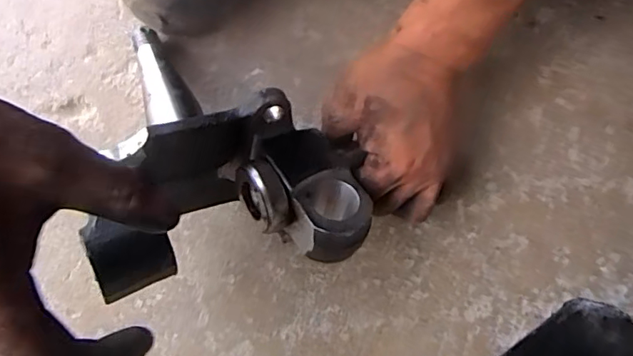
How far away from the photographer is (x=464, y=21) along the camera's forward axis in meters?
0.315

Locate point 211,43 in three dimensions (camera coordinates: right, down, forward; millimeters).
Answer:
(-88, -113, 431)

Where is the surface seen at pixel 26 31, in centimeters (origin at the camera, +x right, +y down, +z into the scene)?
(-24.6, -12.5, 42.9)

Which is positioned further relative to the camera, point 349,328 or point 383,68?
point 349,328

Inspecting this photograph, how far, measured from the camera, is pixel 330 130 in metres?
0.347

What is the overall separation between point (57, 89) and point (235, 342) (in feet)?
0.817

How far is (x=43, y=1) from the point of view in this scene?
0.437 m

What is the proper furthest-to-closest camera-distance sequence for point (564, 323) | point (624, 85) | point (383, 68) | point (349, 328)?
point (624, 85) > point (349, 328) > point (383, 68) > point (564, 323)

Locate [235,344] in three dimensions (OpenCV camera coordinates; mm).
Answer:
(-59, 122, 383)

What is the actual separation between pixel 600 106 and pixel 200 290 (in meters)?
0.347

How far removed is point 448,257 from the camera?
39.9 centimetres

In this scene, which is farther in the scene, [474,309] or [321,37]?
[321,37]

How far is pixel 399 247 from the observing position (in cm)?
40.1

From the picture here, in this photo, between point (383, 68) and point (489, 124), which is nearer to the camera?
point (383, 68)

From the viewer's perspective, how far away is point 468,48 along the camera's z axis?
32.6 cm

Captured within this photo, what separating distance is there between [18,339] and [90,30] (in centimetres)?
32.2

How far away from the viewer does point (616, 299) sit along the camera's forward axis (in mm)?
393

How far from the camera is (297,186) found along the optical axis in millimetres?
318

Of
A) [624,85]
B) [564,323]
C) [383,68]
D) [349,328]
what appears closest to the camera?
[564,323]

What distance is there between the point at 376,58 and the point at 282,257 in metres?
0.164

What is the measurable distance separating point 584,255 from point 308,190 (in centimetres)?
22.6

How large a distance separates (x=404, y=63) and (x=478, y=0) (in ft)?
0.184

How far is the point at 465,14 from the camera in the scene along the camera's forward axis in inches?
12.30
